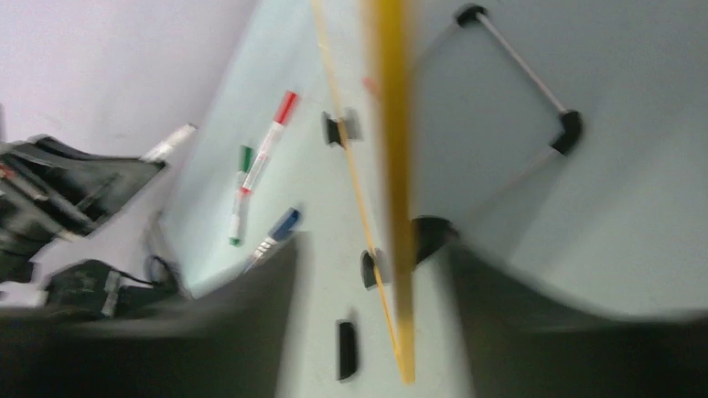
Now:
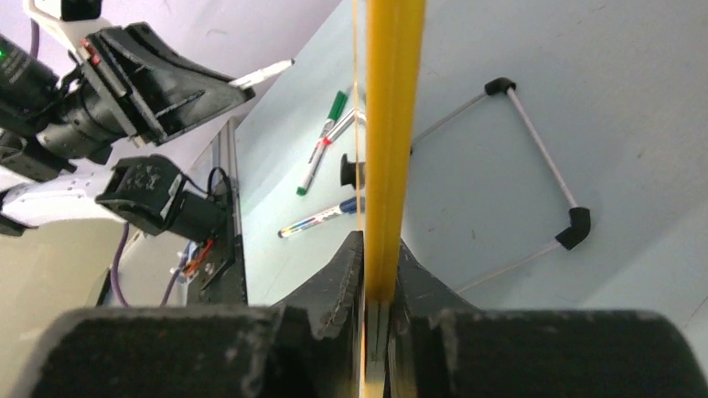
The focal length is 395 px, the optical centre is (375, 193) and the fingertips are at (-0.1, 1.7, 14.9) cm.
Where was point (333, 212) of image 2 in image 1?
[268, 244]
